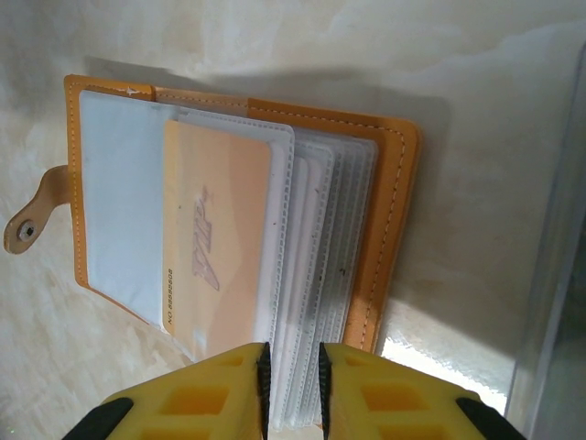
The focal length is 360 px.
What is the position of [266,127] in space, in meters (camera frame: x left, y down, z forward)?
(0.007, -0.025, 0.094)

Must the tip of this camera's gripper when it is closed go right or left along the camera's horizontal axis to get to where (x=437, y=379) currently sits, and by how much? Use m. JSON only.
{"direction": "right", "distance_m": 0.027}

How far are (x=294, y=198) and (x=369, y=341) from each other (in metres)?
0.050

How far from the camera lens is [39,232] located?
0.171 m

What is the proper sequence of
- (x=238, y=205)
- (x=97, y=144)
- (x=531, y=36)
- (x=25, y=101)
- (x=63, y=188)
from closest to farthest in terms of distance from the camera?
(x=531, y=36) → (x=238, y=205) → (x=97, y=144) → (x=63, y=188) → (x=25, y=101)

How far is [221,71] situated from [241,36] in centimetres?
1.4

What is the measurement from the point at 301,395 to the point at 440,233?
6.6cm

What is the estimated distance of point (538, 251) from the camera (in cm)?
8.5

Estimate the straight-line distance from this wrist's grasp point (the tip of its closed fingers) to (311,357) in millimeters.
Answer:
17

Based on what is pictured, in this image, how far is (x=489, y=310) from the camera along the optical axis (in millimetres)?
93

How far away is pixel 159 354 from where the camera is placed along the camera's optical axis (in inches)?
7.18

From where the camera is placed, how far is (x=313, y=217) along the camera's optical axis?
0.092 m

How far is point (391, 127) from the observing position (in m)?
0.091

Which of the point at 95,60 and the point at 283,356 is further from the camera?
the point at 95,60

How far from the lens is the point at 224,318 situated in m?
0.119

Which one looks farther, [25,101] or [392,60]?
[25,101]

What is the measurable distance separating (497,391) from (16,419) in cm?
42.5

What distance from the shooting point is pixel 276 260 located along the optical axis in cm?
9.9

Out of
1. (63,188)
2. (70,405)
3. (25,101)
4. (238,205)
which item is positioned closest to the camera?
(238,205)

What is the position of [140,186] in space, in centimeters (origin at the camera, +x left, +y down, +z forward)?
(5.9, -1.5, 14.0)

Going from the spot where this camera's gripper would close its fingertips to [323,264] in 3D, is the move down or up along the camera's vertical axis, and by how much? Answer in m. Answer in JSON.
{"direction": "up", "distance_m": 0.024}

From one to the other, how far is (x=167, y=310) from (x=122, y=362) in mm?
90

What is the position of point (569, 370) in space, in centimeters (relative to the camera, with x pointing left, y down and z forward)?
(-6.7, 3.5, 8.6)

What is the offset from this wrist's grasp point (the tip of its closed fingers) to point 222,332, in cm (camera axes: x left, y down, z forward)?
(2.4, 0.1, 2.8)

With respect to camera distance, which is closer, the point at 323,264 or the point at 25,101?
the point at 323,264

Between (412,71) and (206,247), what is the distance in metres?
0.080

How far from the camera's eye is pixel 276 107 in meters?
0.113
